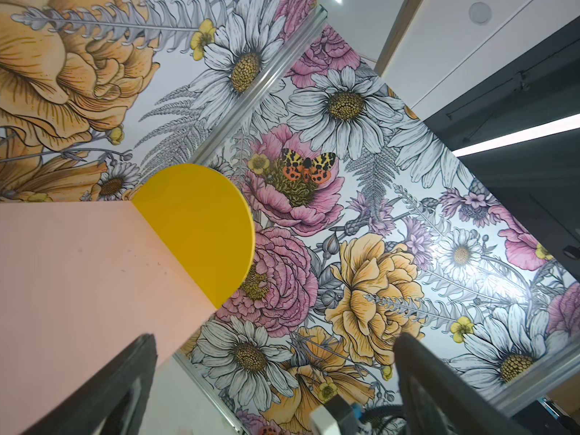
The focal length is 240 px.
<question>Depth of the plain white ceiling located at <465, 56> from the viewer?</question>
<answer>Depth: 179.4 centimeters.</answer>
<question>Depth of the point at <345, 256> from the viewer?</question>
<answer>Depth: 72.0 centimeters.</answer>
<question>Depth of the point at <242, 54> from the viewer?</question>
<answer>Depth: 54.7 centimeters.</answer>
<question>Depth of the point at <303, 377> from the viewer?</question>
<answer>Depth: 77.2 centimeters.</answer>
<question>Depth of the point at <162, 145> from the viewer?</question>
<answer>Depth: 56.7 centimeters.</answer>
<question>Depth of the point at <309, 310> from the viewer?</question>
<answer>Depth: 74.8 centimeters.</answer>
<question>From this vantage point, how far off is the point at <24, 308>?</question>
<answer>Depth: 17.4 centimeters.</answer>
